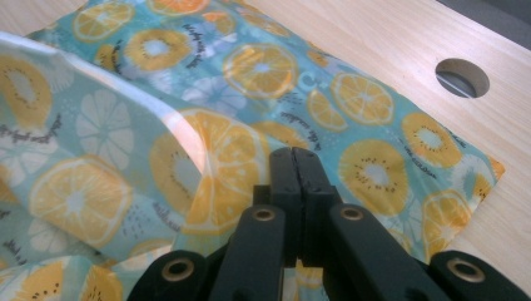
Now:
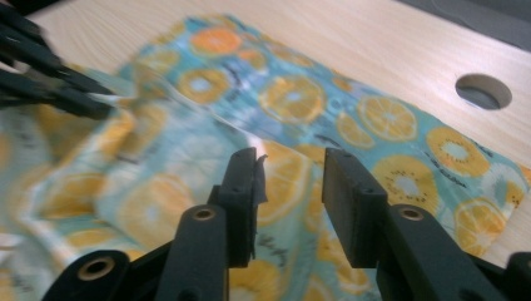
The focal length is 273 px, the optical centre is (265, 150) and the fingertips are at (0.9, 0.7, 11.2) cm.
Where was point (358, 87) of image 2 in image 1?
[334, 62]
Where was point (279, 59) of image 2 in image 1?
[251, 25]
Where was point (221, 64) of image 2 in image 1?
[182, 25]
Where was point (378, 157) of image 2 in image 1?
[350, 141]
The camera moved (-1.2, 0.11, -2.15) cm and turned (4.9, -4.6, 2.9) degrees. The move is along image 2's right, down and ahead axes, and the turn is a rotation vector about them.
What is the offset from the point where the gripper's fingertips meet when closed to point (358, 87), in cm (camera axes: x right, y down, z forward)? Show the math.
Same point in image 1: (334, 62)
Lens distortion: small
With the camera's turn undone = (334, 62) rotated by (-4.9, 4.6, -2.9) degrees = (352, 82)
Shift in x = 352 − 358 = -6 px, too small to triangulate
Depth by eye ≈ 22.6 cm
Right of the camera = (x − centre x) × depth / focal length = (358 − 265) × 22.6 / 273 = 7.7 cm
Down from the camera = (y − centre y) × depth / focal length = (87 − 150) × 22.6 / 273 = -5.2 cm
Offset = (right, down, depth) − fingertips = (7.7, -5.2, 22.6) − (0.9, 0.7, 11.2) = (6.8, -5.9, 11.4) cm
Is that point where the fingertips would close? no
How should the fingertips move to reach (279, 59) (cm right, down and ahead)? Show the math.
Same point in image 1: (251, 25)
Lens distortion: small, but the shift is too small to rely on once the turn is undone
Depth by eye ≈ 25.0 cm
Right of the camera = (x − centre x) × depth / focal length = (279 − 265) × 25.0 / 273 = 1.3 cm
Down from the camera = (y − centre y) × depth / focal length = (59 − 150) × 25.0 / 273 = -8.3 cm
Offset = (right, down, depth) − fingertips = (1.3, -8.3, 25.0) − (0.9, 0.7, 11.2) = (0.4, -9.0, 13.8) cm
Is that point where the fingertips would close? no
